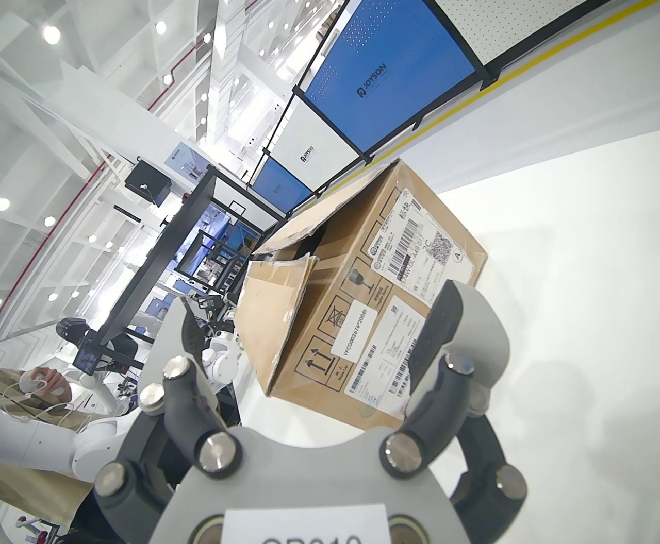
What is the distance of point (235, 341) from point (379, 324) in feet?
1.83

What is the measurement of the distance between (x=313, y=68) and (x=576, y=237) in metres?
2.93

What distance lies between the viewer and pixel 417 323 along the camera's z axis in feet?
0.81

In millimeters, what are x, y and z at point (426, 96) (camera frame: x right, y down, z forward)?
(944, -1617, 2123)

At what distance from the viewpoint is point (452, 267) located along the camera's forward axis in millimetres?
263

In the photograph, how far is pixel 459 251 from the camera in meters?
0.27

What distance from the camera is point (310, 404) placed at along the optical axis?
0.20 meters

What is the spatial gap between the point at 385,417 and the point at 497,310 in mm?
154

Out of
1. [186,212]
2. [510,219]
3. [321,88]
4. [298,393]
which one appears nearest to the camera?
[298,393]

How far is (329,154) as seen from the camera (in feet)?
10.50

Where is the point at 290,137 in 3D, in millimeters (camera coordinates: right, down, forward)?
(-421, -1804, 3198)

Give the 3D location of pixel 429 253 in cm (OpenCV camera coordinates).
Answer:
(10.9, -2.1, 24.8)

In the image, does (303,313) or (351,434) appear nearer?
(303,313)

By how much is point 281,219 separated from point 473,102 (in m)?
1.89

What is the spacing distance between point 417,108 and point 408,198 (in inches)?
105.70

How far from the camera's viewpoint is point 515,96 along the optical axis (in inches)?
56.38

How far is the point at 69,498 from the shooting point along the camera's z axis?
64.7 cm

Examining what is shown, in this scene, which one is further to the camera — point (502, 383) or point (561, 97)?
point (561, 97)

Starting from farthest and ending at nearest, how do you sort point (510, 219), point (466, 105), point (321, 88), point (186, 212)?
1. point (321, 88)
2. point (466, 105)
3. point (186, 212)
4. point (510, 219)

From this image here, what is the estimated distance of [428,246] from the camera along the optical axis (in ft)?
0.81

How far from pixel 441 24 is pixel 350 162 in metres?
1.71

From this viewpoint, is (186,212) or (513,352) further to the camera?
(186,212)

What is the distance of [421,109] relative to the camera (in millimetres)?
2266
